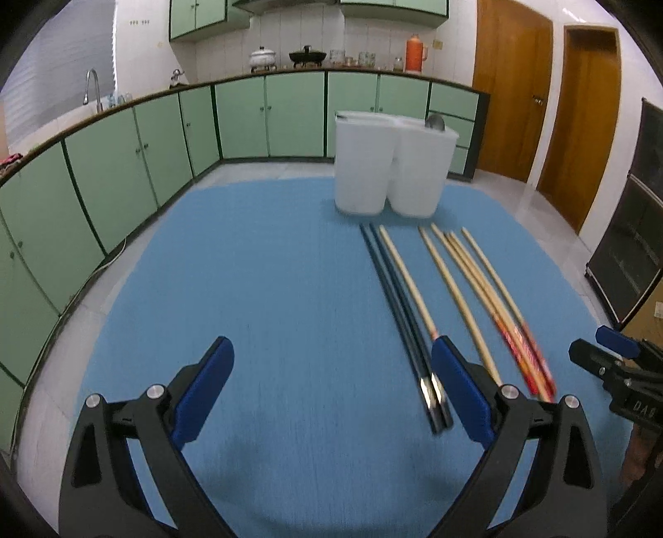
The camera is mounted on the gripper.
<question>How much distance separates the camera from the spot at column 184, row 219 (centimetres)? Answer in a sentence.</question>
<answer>It's roughly 30.7 cm from the lens.</answer>
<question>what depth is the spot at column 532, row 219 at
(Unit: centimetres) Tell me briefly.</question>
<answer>141.4 cm, roughly.</answer>
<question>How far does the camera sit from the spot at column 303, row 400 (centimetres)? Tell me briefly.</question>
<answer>Around 14.8 cm.</answer>
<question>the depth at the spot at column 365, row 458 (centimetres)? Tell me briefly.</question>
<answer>Estimated at 11.9 cm.</answer>
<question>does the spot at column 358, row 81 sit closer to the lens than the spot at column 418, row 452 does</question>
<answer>No</answer>
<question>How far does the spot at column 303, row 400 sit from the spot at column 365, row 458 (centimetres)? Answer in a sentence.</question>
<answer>That's roughly 5.4 cm.</answer>
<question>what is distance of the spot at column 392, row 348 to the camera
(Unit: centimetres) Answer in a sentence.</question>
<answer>I'd say 17.7 cm.</answer>
